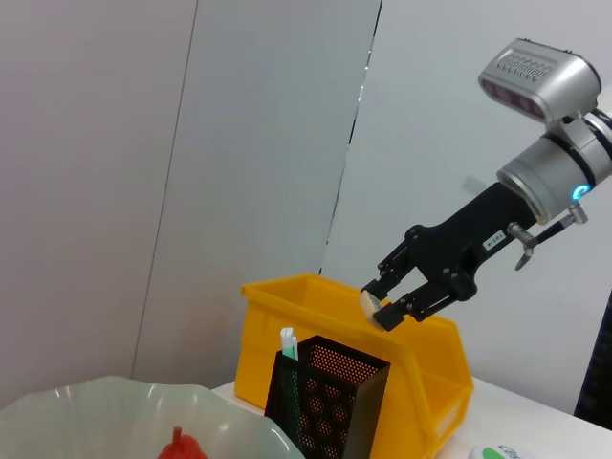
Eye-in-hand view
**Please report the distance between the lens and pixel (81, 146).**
It's about 0.460m away.

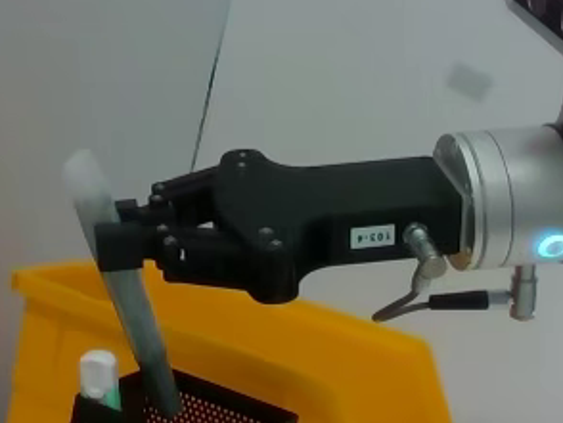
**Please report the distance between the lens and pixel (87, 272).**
It's about 0.633m away.

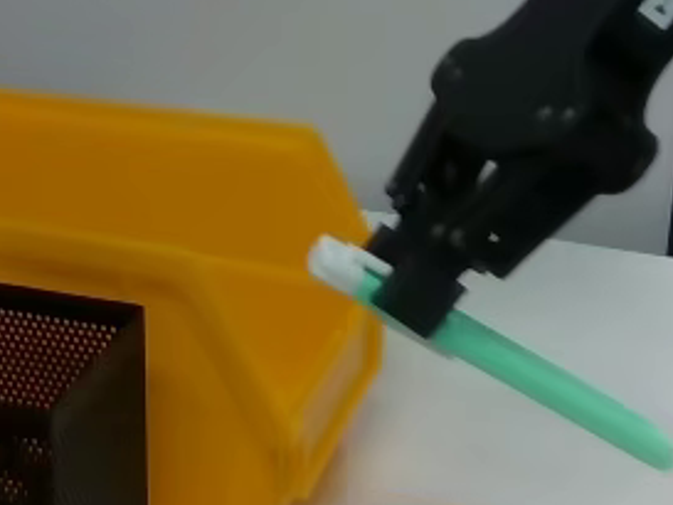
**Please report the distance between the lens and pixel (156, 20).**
It's about 0.848m away.

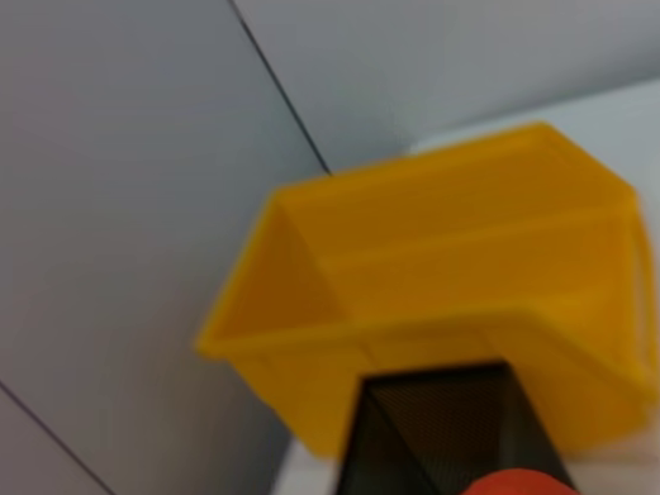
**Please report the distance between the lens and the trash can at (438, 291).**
It's about 0.509m away.

